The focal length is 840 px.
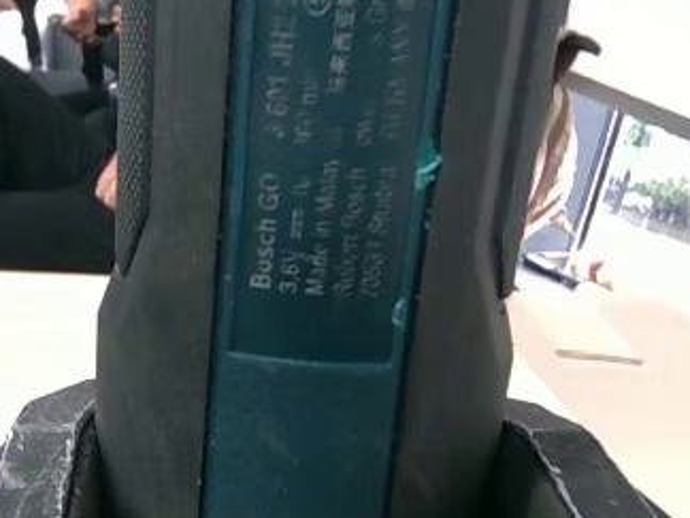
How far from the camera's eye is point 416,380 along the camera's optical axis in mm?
66

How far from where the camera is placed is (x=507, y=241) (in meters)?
0.069

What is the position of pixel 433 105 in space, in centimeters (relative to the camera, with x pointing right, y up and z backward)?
(0.6, 1.1, -6.2)

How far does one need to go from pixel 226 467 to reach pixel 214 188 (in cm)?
2.2

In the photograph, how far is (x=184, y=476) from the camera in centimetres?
6.6

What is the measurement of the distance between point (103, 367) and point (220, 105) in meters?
0.025

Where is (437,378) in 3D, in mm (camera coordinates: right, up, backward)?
(7, -9, -67)

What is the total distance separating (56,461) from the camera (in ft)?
0.219

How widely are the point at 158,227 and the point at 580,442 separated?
4.2 cm

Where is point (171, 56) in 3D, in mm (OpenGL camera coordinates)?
(-13, 15, -61)

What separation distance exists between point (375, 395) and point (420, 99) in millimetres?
22

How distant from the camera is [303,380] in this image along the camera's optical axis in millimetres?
63

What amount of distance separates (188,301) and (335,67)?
0.020m

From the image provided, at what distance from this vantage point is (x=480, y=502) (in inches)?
2.99

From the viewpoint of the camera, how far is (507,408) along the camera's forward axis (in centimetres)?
8.1

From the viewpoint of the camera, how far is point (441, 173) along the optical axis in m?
0.063

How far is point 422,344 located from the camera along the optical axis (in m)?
0.065
